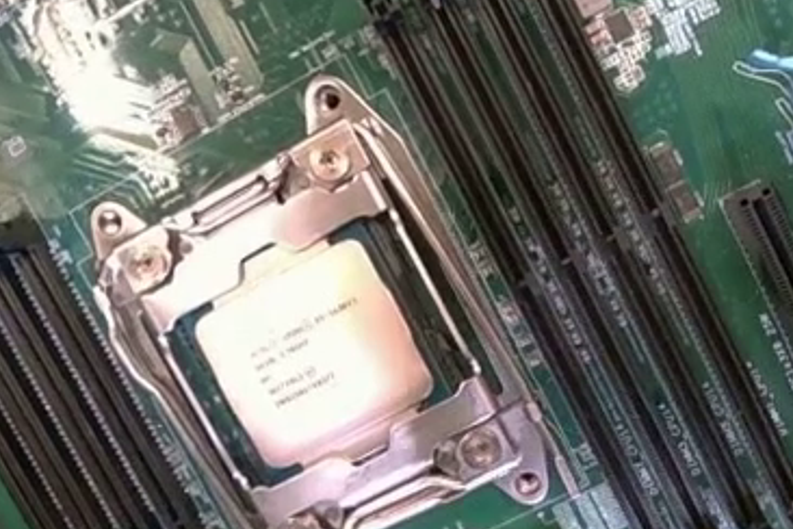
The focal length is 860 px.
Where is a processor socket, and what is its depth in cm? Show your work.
Position in the image: (308, 321)
Edge pixels: (173, 423), (469, 268)
Span in the image = sqrt((469 - 173)^2 + (423 - 268)^2) = 334 px
Real span ≈ 7.6 cm
Distance from the camera = focal length * real span / span in the image = 860 * 7.6 / 334 = 19.6 cm
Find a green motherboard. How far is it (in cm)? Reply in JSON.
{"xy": [135, 24], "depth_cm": 18.6}
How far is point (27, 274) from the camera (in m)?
0.193
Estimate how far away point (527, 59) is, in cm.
17.5
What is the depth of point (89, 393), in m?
0.198
